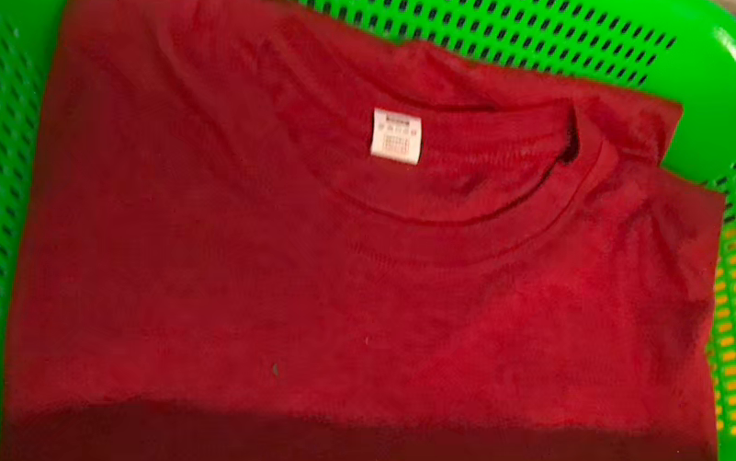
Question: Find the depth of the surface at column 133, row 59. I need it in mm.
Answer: I'd say 265 mm.

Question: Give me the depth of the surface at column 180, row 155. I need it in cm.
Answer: Close to 26.1 cm.

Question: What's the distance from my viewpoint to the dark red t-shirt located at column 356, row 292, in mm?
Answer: Around 264 mm.

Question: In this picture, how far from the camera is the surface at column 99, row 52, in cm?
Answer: Close to 26.4 cm.

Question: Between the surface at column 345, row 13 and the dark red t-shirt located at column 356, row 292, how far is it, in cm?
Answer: 12.3 cm

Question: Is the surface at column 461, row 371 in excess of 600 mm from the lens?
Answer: nope

